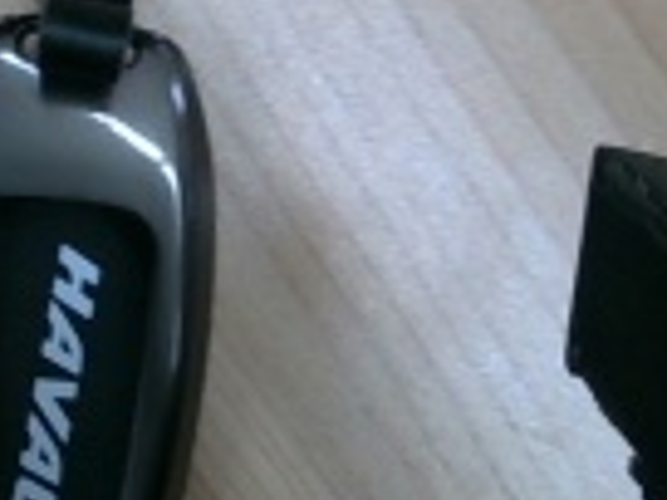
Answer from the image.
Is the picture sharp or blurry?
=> It is rather blurry, with soft edges and little fine detail.
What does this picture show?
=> A dark, rounded object with a shiny metallic-looking rim, a black strap loop and pale lettering lies on a light wood-grain surface, with a black angular shape at the right edge.
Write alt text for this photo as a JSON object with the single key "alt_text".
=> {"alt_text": "Close-up of a dark, glossy-rimmed item with light lettering on a pale wooden surface, and a black shape at the right edge."}
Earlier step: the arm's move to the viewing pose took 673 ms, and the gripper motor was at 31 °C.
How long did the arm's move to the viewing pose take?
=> The move to the viewing pose took 673 ms.
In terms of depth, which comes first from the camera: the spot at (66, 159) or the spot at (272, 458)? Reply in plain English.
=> The spot at (66, 159) is the nearer one.
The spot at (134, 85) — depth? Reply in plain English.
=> 134 millimetres, roughly.
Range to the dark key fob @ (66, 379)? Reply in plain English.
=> About 135 millimetres.
